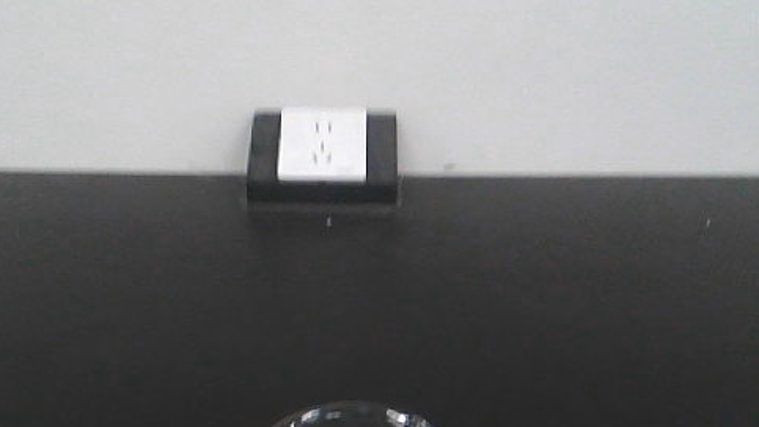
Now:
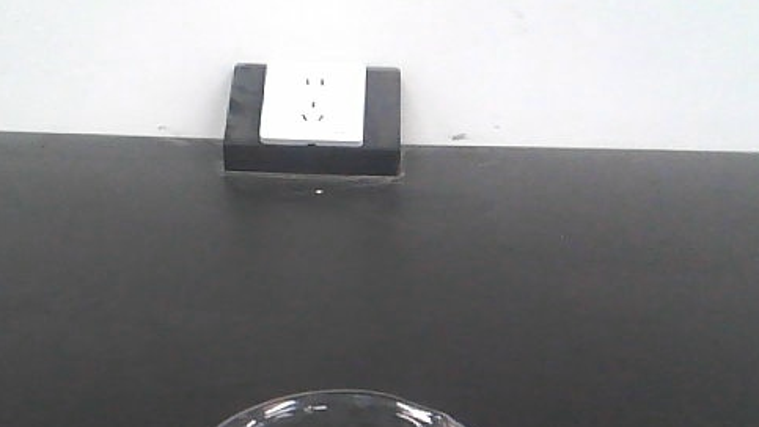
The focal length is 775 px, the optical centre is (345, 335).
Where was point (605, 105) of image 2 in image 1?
[575, 138]
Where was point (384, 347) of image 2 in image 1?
[383, 360]
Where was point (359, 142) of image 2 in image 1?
[362, 178]
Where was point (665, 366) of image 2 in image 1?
[604, 371]
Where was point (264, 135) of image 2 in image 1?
[281, 176]
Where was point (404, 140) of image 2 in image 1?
[401, 174]
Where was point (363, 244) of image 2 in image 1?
[367, 270]
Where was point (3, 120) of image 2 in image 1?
[56, 162]
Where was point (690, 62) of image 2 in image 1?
[647, 100]
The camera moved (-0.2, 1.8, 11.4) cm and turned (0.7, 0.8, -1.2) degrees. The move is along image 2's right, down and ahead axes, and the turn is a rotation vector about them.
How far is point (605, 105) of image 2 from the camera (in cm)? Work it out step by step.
Same point in image 1: (575, 138)
Lens distortion: small
Corrected for the turn = (575, 138) rotated by (-0.7, -0.8, 1.2) degrees = (567, 154)
Parallax in y = 154 − 105 = 49 px
Pixels from centre = 154 − 335 = -181 px
Depth = (focal length × move down − pixels from centre × move ahead) / parallax = (775 × 1.8 − (-181) × 11.4) / 49 = (1395 − (-2063.4)) / 49 = 3458.4 / 49 = 70.6 cm
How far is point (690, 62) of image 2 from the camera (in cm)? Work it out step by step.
Same point in image 1: (647, 100)
Lens distortion: small
Corrected for the turn = (647, 100) rotated by (-0.7, -0.8, 1.2) degrees = (638, 118)
Parallax in y = 118 − 62 = 56 px
Pixels from centre = 118 − 335 = -217 px
Depth = (focal length × move down − pixels from centre × move ahead) / parallax = (775 × 1.8 − (-217) × 11.4) / 56 = (1395 − (-2473.8)) / 56 = 3868.8 / 56 = 69.1 cm
